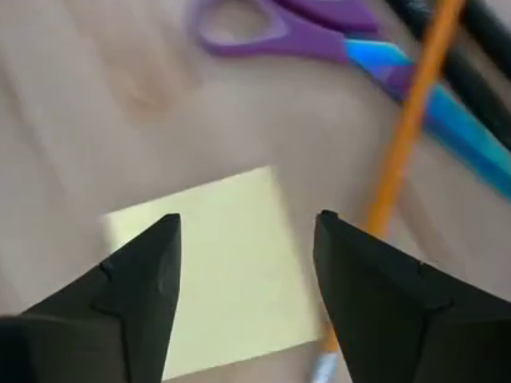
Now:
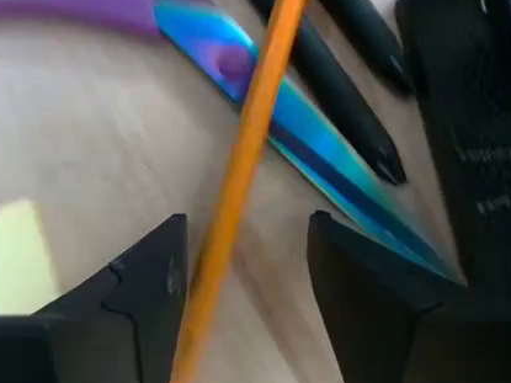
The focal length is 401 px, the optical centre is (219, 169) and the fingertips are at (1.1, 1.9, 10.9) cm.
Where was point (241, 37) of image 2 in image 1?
[407, 60]
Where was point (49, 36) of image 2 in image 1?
[277, 65]
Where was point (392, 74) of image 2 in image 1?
out of view
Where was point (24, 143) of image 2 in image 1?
[262, 132]
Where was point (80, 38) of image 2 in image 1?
[296, 65]
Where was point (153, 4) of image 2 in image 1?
[345, 42]
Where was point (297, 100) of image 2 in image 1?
[448, 101]
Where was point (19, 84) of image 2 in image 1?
[258, 97]
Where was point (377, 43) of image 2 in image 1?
out of view
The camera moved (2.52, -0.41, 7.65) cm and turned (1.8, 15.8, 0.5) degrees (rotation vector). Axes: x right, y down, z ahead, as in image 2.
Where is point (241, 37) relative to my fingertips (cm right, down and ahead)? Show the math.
Match in image 1: (407, 60)
Lens distortion: small
Corrected for the turn = (407, 60) rotated by (-1.8, -15.8, -0.5) degrees = (283, 81)
Shift in y = 81 − 37 = 44 px
Pixels from centre = 81 − 169 = -88 px
Depth = (focal length × move down − pixels from centre × move ahead) ÷ shift = (401 × (-0.41) − (-88) × 7.65) ÷ 44 = (-164.41 − (-673.2)) ÷ 44 = 508.79 ÷ 44 = 11.6 cm
Right of the camera = (x − centre x) × depth ÷ focal length = (241 − 219) × 11.6 ÷ 401 = 0.6 cm
Down from the camera = (y − centre y) × depth ÷ focal length = (37 − 169) × 11.6 ÷ 401 = -3.8 cm
Offset = (right, down, depth) − fingertips = (0.6, -3.8, 11.6) − (1.1, 1.9, 10.9) = (-0.5, -5.7, 0.7) cm
If I closed now, would that point be between the fingertips? no
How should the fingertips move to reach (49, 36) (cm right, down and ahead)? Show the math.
Match in image 1: (277, 65)
Lens distortion: small
Corrected for the turn = (277, 65) rotated by (-1.8, -15.8, -0.5) degrees = (165, 79)
Shift in x = 165 − 49 = 116 px
Pixels from centre = 165 − 219 = -54 px
Depth = (focal length × move right − pixels from centre × move ahead) ÷ shift = (401 × 2.52 − (-54) × 7.65) ÷ 116 = (1010.52 − (-413.1)) ÷ 116 = 1423.62 ÷ 116 = 12.3 cm
Right of the camera = (x − centre x) × depth ÷ focal length = (49 − 219) × 12.3 ÷ 401 = -5.2 cm
Down from the camera = (y − centre y) × depth ÷ focal length = (36 − 169) × 12.3 ÷ 401 = -4.1 cm
Offset = (right, down, depth) − fingertips = (-5.2, -4.1, 12.3) − (1.1, 1.9, 10.9) = (-6.3, -6.0, 1.4) cm
If I closed now, would that point be between the fingertips? no
